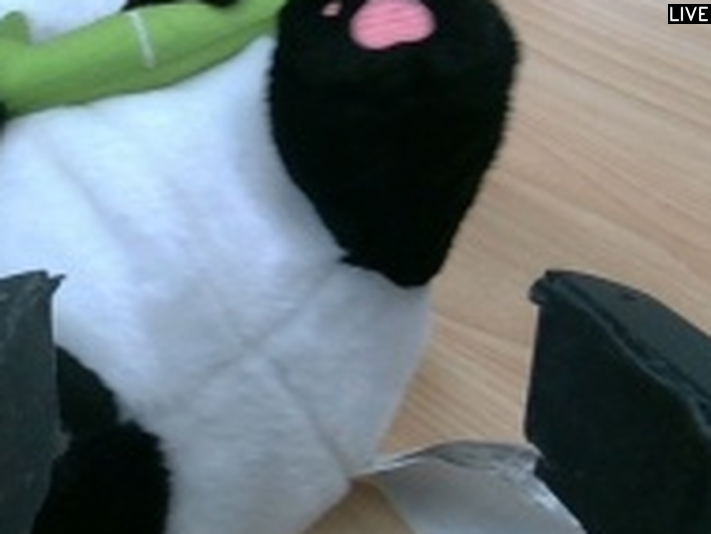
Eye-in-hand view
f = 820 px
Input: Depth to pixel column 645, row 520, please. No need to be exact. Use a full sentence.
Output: From where the picture was taken, pixel column 645, row 520 is about 82 millimeters away.
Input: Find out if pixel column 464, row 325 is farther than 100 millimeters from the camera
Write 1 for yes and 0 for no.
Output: 1
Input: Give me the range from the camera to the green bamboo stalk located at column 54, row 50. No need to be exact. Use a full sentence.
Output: The depth at the green bamboo stalk located at column 54, row 50 is 169 millimeters.
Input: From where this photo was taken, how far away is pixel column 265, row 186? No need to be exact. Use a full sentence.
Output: Looking through the camera, pixel column 265, row 186 is about 165 millimeters away.
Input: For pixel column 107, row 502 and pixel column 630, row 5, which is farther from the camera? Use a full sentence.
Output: Comparing how far pixel column 107, row 502 and pixel column 630, row 5 are from the camera, the farther is pixel column 630, row 5.
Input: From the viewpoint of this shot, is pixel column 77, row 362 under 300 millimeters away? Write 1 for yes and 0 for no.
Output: 1
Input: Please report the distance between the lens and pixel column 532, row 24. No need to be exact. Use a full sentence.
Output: Seen from the camera, pixel column 532, row 24 lies at a depth of 354 millimeters.
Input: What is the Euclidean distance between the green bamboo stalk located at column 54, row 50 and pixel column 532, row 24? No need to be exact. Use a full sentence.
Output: As the crow flies, the green bamboo stalk located at column 54, row 50 to pixel column 532, row 24 is 236 millimeters.
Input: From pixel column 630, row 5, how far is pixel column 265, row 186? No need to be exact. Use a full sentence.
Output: The real-world distance between pixel column 630, row 5 and pixel column 265, row 186 is approximately 252 millimeters.
